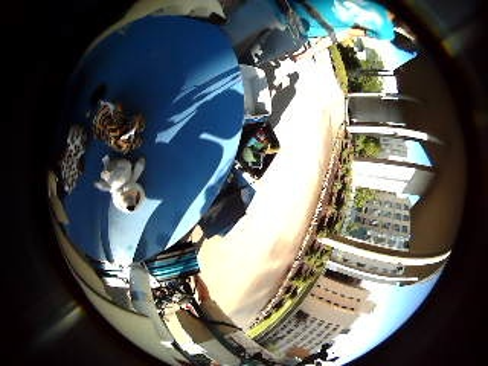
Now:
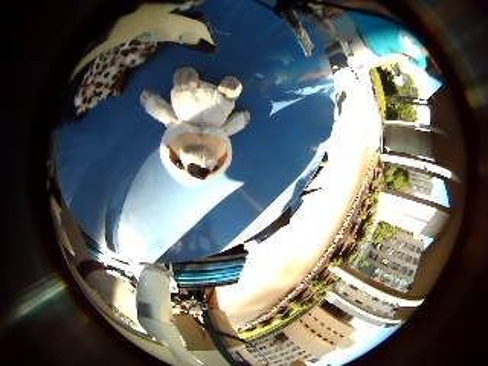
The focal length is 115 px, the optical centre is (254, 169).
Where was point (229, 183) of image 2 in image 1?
[152, 202]
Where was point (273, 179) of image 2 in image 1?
[180, 193]
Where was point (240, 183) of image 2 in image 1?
[156, 203]
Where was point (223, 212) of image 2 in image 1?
[154, 222]
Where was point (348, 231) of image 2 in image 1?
[326, 202]
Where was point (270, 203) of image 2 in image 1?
[186, 210]
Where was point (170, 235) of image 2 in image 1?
[133, 241]
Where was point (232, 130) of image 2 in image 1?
[136, 177]
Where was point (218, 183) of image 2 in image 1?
[144, 206]
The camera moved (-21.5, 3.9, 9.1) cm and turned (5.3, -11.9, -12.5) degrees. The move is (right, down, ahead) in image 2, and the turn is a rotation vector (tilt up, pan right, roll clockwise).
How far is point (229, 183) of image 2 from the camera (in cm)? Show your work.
Same point in image 1: (152, 202)
Lens distortion: too large to triangulate
Depth ≈ 20.8 cm
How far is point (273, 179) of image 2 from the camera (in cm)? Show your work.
Same point in image 1: (180, 193)
Lens distortion: too large to triangulate
Depth ≈ 25.6 cm
